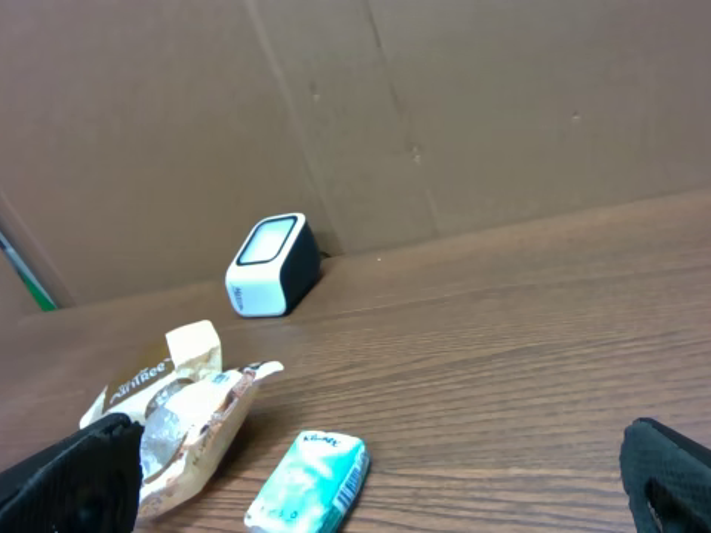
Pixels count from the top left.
The lateral shift required before the jaws line up with the teal packet at 305,496 is 2 in left.
Depth-wise, along the approach, the teal packet at 305,496 lies in front of the fingers by 5 in.
The TCP, moving up or down in the tool frame to center on the teal packet at 305,496, needs to go 7 in down.
